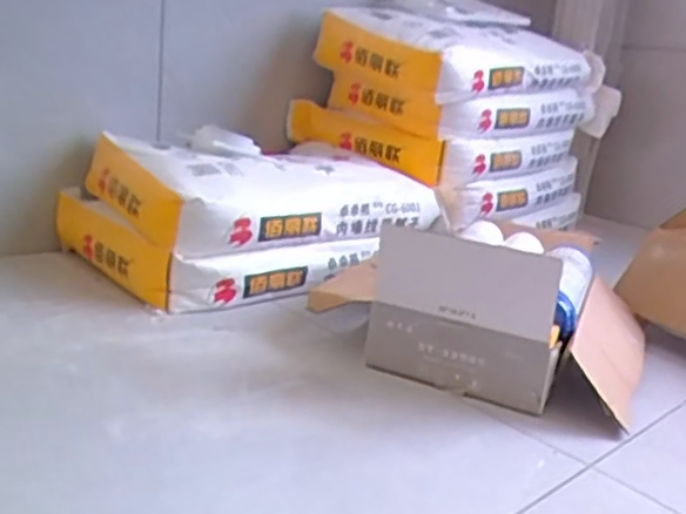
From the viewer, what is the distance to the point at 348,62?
119.0cm

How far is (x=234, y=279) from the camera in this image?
0.904m

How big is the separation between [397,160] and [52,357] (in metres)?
0.672

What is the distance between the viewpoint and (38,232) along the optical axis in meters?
1.055

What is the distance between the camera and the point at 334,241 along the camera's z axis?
1009 mm

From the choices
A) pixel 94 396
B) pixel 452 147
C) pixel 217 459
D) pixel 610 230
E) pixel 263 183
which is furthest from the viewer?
pixel 610 230

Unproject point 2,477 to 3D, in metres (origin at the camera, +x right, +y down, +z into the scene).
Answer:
(-0.257, 0.166, 0.539)

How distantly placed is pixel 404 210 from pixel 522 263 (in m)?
0.410

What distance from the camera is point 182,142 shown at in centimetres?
104.5

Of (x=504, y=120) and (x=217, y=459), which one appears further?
(x=504, y=120)

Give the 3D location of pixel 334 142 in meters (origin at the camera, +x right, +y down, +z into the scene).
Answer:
(-0.015, -0.201, 1.250)

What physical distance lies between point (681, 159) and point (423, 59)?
36.66 inches

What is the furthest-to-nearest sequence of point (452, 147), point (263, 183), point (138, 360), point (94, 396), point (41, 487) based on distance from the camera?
point (452, 147) > point (263, 183) > point (138, 360) > point (94, 396) > point (41, 487)

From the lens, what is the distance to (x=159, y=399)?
2.260 ft

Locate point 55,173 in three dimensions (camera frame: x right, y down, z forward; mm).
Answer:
(-410, -120, 1017)

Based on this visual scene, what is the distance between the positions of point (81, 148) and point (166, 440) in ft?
1.786

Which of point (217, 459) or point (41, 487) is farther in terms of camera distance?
point (217, 459)

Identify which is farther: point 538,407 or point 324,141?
point 324,141

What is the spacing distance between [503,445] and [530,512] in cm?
9.7

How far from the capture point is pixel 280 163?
1011mm

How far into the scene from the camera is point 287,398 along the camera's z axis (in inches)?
27.85

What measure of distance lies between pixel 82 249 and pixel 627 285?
0.764 metres

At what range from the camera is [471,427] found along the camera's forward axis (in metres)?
0.684
